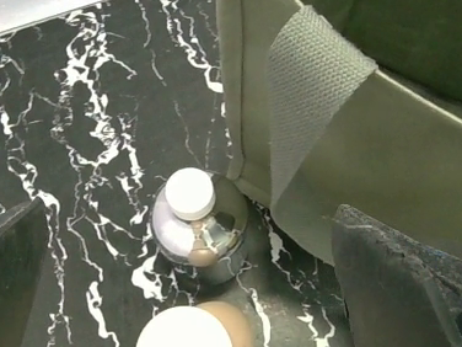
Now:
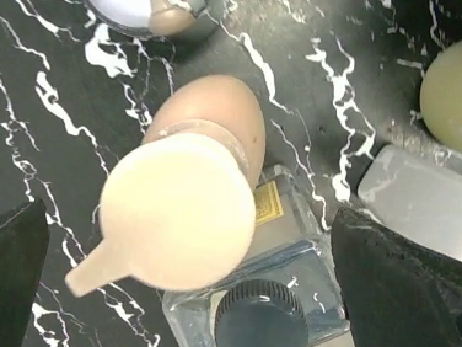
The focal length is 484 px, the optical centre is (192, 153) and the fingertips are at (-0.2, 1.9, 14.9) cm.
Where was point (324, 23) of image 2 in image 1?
[314, 294]
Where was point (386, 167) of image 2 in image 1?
out of view
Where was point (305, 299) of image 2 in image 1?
out of view
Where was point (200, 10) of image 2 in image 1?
[223, 255]
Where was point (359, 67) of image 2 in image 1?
[338, 334]
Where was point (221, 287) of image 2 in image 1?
out of view
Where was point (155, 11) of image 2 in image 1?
[194, 248]
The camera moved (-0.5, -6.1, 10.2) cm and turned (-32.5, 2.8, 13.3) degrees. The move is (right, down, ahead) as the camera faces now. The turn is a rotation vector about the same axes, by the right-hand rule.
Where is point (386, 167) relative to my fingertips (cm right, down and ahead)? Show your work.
In image 1: out of view, so can't triangulate
Depth by eye ≈ 33.2 cm
Right of the camera = (x - centre x) × depth / focal length = (386 - 192) × 33.2 / 484 = 13.3 cm
Down from the camera = (y - centre y) × depth / focal length = (167 - 153) × 33.2 / 484 = 1.0 cm
Offset = (right, down, depth) - fingertips = (13.3, 1.0, 33.2) - (-0.2, 1.9, 14.9) = (13.5, -0.9, 18.3) cm
Between the fingers? no
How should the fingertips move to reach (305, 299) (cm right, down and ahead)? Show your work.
In image 1: out of view, so can't triangulate
Depth by eye ≈ 19.0 cm
Right of the camera = (x - centre x) × depth / focal length = (305 - 192) × 19.0 / 484 = 4.4 cm
Down from the camera = (y - centre y) × depth / focal length = (299 - 153) × 19.0 / 484 = 5.7 cm
Offset = (right, down, depth) - fingertips = (4.4, 5.7, 19.0) - (-0.2, 1.9, 14.9) = (4.6, 3.8, 4.1) cm
Between the fingers? no
